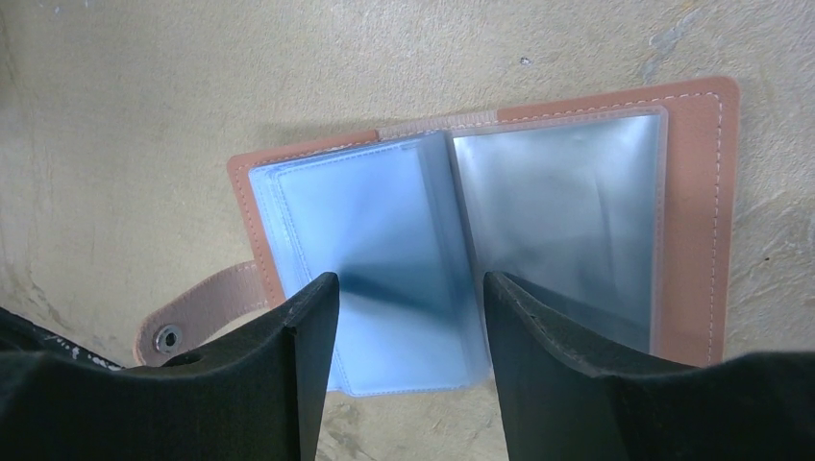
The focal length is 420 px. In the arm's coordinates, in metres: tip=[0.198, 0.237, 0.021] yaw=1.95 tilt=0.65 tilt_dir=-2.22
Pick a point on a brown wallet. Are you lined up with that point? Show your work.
Brown wallet: at (241, 290)
Spot straight below the gripper: (410, 280)
Offset right in the image ~ -0.077 m
Offset up in the image ~ -0.018 m
Image right, in the arm's axes = (cos(yaw), sin(yaw)) = (cos(1.95), sin(1.95)) = (-0.370, 0.929)
Image up, in the arm's axes = (-sin(yaw), cos(yaw)) = (-0.929, -0.370)
Move = offset right * image right + offset up * image up = -0.077 * (-0.370, 0.929) + (-0.018) * (-0.929, -0.370) = (0.045, -0.065) m
Goal = tip + move = (0.198, 0.237) + (0.045, -0.065) = (0.243, 0.172) m
Length of the move = sqrt(0.045**2 + (-0.065)**2) = 0.079 m
Lined up (within 0.02 m)? 0.079 >= 0.02, so no
